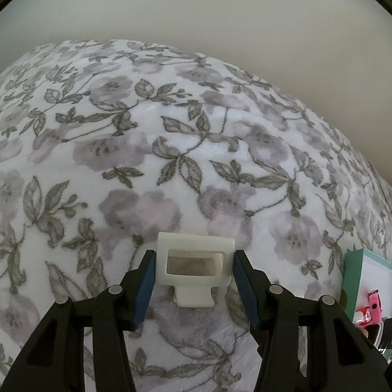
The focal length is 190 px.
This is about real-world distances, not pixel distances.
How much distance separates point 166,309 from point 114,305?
7.0cm

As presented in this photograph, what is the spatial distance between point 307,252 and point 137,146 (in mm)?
203

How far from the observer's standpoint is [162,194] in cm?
15.7

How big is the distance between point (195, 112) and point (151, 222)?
138 mm

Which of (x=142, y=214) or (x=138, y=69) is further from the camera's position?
(x=138, y=69)

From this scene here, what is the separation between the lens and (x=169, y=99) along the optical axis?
208 millimetres

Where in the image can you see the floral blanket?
(134, 150)

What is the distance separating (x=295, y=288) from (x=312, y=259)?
3.9 cm

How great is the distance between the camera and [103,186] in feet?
0.482

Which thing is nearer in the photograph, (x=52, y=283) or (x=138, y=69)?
(x=52, y=283)

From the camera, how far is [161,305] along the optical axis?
120 millimetres

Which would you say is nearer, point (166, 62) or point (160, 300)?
point (160, 300)

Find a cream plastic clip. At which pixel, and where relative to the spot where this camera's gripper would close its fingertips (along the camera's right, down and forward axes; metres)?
(194, 268), offset (0.001, 0.009, -0.004)

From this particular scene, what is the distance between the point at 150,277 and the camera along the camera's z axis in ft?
0.315

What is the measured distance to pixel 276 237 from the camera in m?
0.164

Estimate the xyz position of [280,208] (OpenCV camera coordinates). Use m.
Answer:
(0.087, 0.012, 0.178)

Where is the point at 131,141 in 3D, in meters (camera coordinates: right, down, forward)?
(-0.060, -0.052, 0.162)

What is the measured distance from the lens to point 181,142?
174 mm

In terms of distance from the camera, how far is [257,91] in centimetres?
26.5
